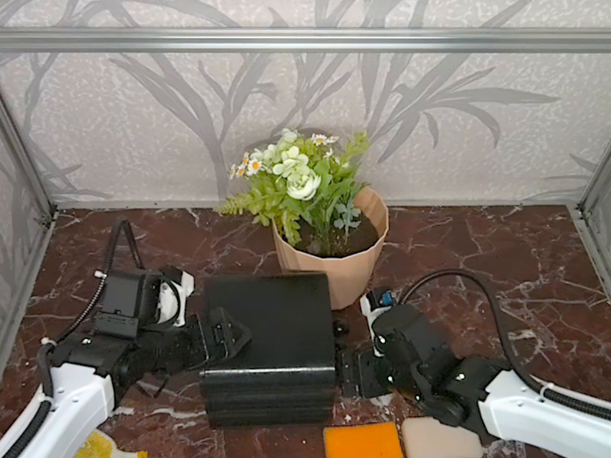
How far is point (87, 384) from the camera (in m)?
0.551
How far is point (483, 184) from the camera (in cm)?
124.3
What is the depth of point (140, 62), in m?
1.011
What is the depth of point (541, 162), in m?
1.206
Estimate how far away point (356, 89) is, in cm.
106.6
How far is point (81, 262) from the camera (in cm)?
114.0
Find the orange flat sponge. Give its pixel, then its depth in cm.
(359, 449), 88.7 cm
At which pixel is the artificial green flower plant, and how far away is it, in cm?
(309, 186), 83.7 cm
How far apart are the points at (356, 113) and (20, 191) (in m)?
0.709
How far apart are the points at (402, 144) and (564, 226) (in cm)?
39.2
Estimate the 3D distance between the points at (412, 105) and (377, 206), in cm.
23.0
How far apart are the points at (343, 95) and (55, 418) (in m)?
0.782
